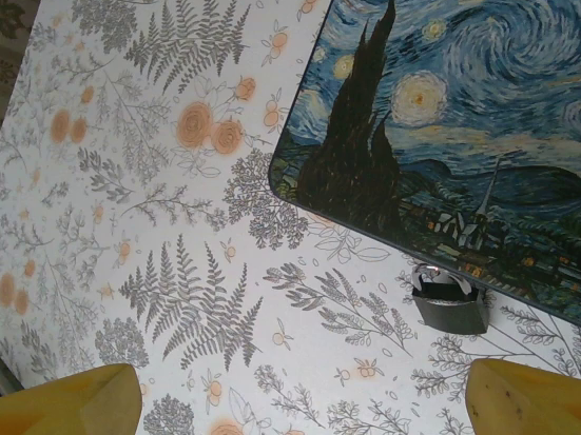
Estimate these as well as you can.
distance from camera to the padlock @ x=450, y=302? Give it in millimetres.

193 millimetres.

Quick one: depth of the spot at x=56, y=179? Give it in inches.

17.9 inches.

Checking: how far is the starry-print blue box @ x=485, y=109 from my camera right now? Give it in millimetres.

152 millimetres.

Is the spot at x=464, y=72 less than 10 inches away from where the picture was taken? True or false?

True.

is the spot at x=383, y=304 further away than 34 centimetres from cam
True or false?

False.

